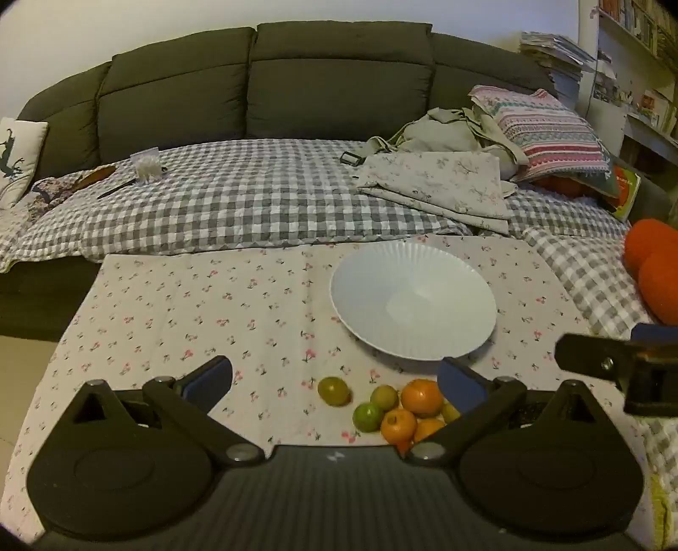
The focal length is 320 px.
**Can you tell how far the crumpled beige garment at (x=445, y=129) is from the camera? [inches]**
28.9 inches

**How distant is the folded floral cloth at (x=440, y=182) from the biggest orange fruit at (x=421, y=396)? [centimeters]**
49.2 centimeters

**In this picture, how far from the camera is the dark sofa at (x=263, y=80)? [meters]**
0.832 meters

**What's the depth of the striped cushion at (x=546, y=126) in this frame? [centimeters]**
58.0 centimeters

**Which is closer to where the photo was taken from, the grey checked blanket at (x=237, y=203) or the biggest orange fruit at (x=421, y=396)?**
the biggest orange fruit

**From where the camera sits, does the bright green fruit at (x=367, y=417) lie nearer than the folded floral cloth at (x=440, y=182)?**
yes

